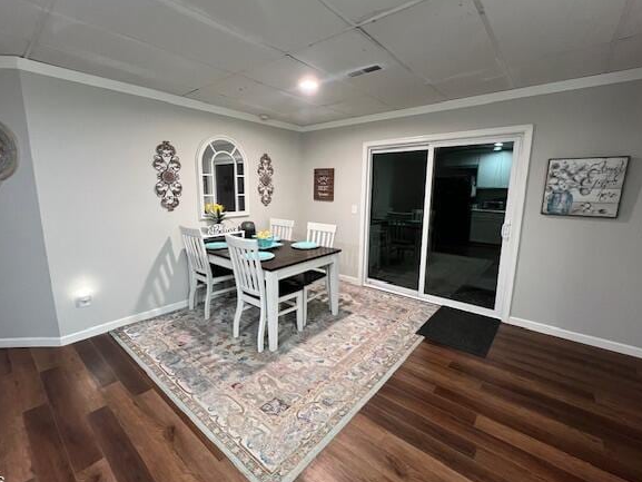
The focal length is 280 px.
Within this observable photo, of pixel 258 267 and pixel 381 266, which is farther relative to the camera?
pixel 381 266

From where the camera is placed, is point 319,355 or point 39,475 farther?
point 319,355

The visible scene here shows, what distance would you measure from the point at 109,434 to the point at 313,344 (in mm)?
1544

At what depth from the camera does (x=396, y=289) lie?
4.02 metres

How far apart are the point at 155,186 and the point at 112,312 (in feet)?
4.50

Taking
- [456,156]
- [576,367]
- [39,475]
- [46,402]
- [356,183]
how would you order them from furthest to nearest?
[356,183], [456,156], [576,367], [46,402], [39,475]

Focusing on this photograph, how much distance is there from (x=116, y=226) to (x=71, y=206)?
0.39m

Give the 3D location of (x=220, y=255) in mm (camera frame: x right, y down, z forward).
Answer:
(-1033, 146, 2886)

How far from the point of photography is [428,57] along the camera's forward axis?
7.01ft

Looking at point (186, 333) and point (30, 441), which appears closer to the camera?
point (30, 441)

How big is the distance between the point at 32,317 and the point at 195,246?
4.87 feet

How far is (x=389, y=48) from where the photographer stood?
2.00 metres

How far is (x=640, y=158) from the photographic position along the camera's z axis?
238 cm

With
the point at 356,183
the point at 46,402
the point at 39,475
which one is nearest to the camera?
the point at 39,475

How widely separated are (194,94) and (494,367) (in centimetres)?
390

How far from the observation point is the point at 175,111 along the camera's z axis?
10.1ft

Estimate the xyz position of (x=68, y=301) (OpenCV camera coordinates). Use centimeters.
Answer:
(-235, 56, 259)

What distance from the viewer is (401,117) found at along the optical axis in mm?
3607

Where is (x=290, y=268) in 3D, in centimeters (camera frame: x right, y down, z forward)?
(-28, 26, 263)

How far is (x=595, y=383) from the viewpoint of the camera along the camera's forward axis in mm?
2221

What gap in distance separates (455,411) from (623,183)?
2392 mm

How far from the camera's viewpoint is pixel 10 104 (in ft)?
7.15

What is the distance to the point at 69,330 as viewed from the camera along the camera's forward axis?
261cm
